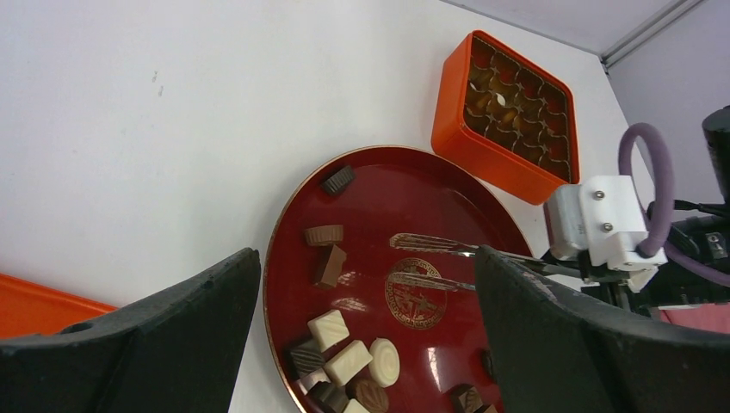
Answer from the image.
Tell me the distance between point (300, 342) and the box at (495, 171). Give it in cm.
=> 29.4 cm.
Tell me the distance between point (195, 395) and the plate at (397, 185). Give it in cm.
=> 32.4 cm.
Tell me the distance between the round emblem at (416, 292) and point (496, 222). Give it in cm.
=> 14.2 cm.
